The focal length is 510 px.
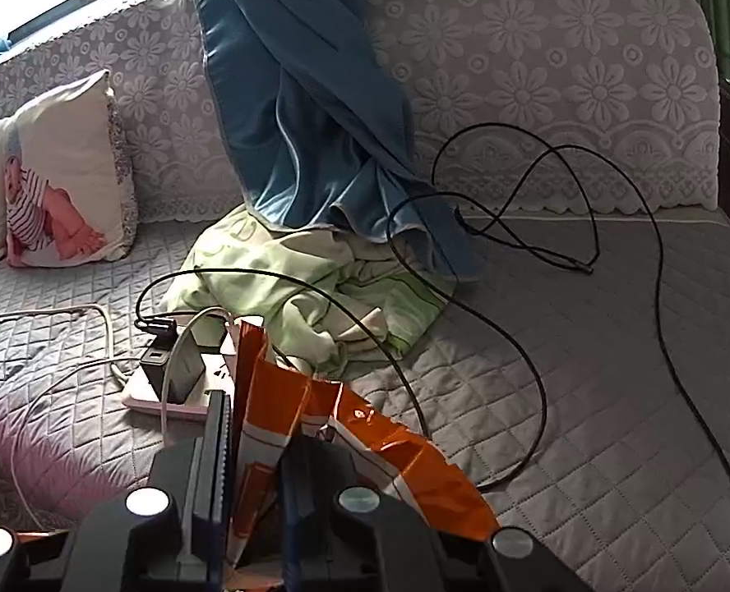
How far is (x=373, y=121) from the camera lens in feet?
2.102

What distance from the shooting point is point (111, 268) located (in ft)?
2.714

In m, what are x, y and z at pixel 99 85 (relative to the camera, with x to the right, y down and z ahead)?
(-0.497, -0.412, 0.819)

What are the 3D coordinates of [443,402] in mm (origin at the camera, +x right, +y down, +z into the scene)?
(75, 98, 459)

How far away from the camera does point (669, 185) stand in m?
0.659

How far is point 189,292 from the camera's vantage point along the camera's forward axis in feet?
1.864

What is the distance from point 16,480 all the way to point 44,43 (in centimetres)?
108.6

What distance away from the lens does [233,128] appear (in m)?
0.739

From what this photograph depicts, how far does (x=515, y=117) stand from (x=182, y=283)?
0.528 meters

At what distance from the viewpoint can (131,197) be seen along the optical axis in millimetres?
888

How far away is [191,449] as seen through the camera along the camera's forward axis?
92mm

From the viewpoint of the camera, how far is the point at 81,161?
835mm

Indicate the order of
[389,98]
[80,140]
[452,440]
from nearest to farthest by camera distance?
[452,440], [389,98], [80,140]

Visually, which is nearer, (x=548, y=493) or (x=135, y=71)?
(x=548, y=493)

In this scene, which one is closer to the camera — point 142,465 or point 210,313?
point 142,465

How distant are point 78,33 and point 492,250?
1.032 m

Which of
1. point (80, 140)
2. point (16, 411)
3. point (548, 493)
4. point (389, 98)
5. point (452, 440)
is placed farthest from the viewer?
point (80, 140)

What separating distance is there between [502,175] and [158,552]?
0.748m

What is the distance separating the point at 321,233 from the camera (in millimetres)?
578

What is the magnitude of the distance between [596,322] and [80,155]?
0.908 metres

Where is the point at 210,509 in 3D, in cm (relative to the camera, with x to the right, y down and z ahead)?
(-2.4, 3.6, 7.5)

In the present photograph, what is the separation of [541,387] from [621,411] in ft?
0.270

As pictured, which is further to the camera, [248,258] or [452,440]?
[248,258]
